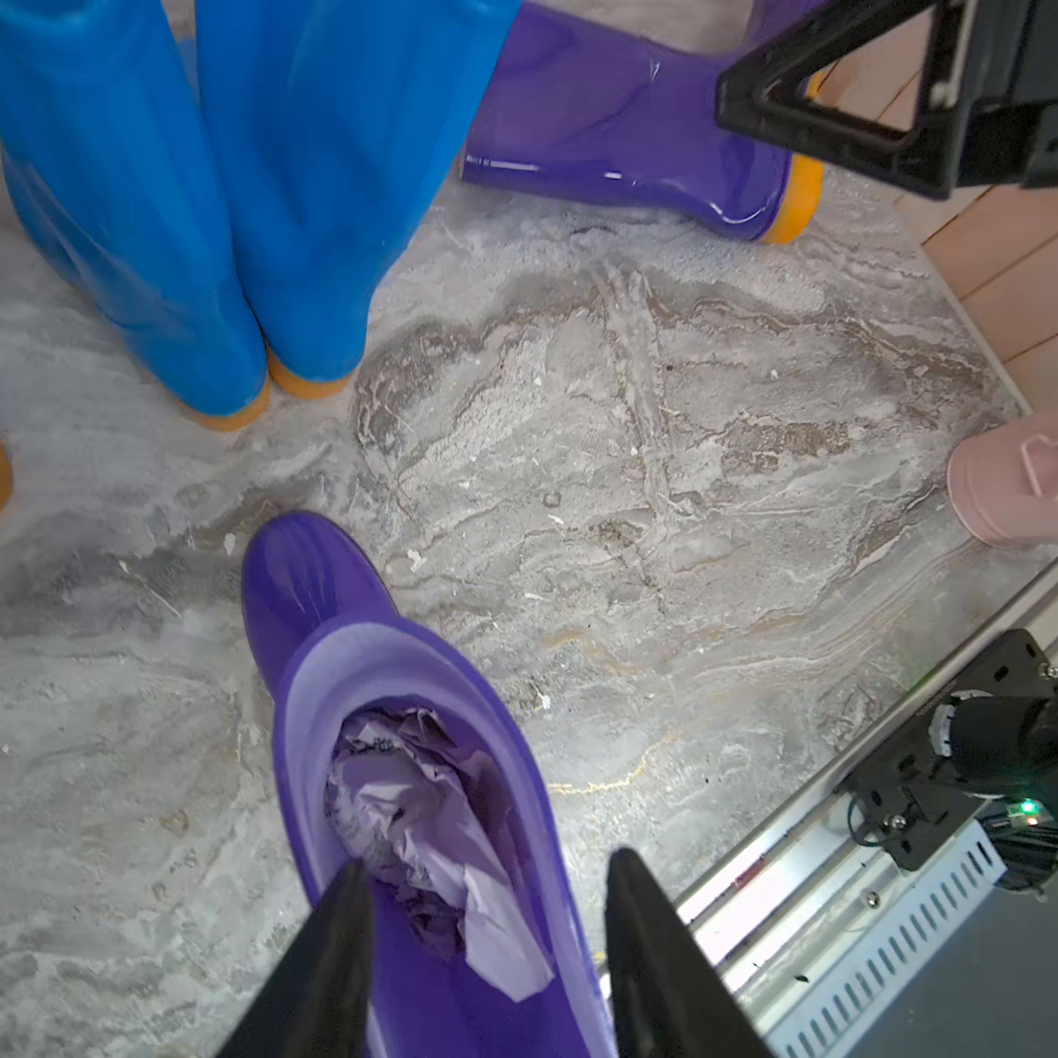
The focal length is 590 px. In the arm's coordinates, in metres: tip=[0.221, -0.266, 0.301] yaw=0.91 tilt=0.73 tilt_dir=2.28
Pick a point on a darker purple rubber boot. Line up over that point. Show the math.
Darker purple rubber boot: pixel (302, 553)
Spot straight below the gripper: (437, 792)
Offset right in the image: about -0.066 m
Offset up in the image: about 0.102 m
Image right, in the arm's axes = (cos(yaw), sin(yaw)) = (cos(0.91), sin(0.91)) = (0.614, 0.790)
Image up, in the arm's axes = (-sin(yaw), cos(yaw)) = (-0.790, 0.614)
Move = offset right * image right + offset up * image up = -0.066 * (0.614, 0.790) + 0.102 * (-0.790, 0.614) = (-0.121, 0.010) m
Goal = tip + move = (0.221, -0.266) + (-0.121, 0.010) = (0.100, -0.256) m
Distance to move = sqrt((-0.121)^2 + 0.010^2) = 0.121 m
Lined up before the move (within 0.02 m)? 0.121 >= 0.02, so no
